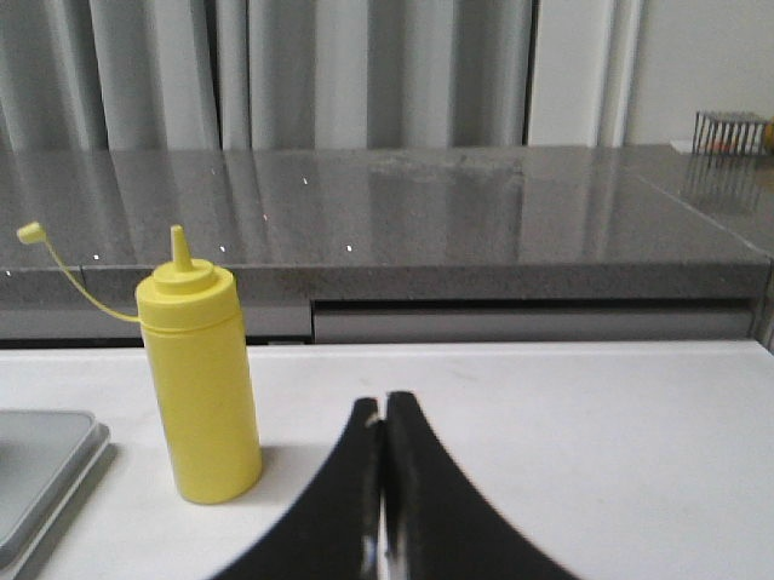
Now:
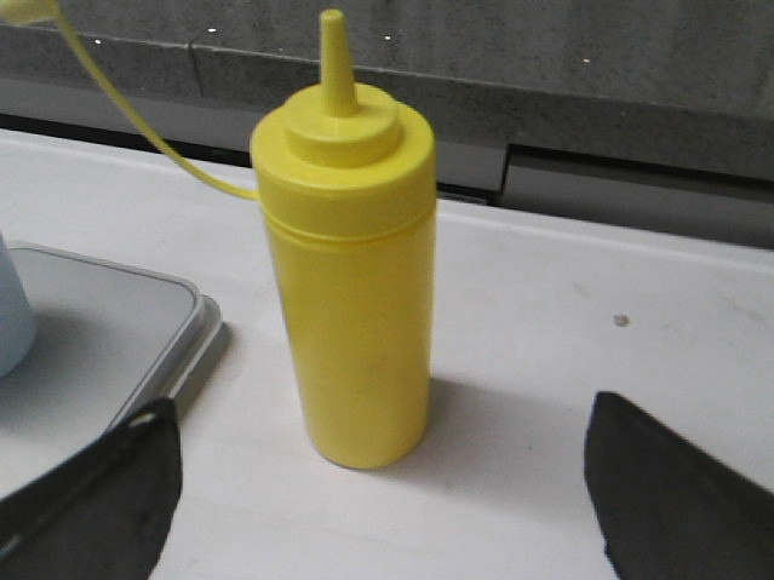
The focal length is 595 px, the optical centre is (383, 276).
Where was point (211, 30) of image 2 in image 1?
[96, 257]
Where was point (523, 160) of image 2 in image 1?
[323, 312]
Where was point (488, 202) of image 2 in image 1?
[305, 343]
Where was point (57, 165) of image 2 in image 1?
out of view
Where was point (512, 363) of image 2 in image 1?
[320, 431]
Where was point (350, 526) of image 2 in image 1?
[212, 535]
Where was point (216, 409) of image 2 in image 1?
[112, 493]
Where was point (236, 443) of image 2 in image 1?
[129, 508]
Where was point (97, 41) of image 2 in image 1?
[8, 273]
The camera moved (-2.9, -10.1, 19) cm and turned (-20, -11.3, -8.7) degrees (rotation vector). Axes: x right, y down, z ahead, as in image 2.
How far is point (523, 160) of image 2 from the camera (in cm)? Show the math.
Same point in image 1: (323, 312)
Lens distortion: small
Without the rotation = (323, 312) rotated by (20, 11.3, 8.7) degrees = (453, 99)
Shift in x = 453 - 523 = -70 px
Pixels from centre = 453 - 383 = 70 px
Depth = (focal length * move right - pixels from centre * move ahead) / shift = (595 * (-2.9) - 70 * 19) / (-70) = (-1725.5 - 1330) / (-70) = -3055.5 / (-70) = 43.6 cm
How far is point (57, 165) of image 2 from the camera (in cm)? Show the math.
Same point in image 1: out of view, so can't triangulate
Depth ≈ 48.2 cm
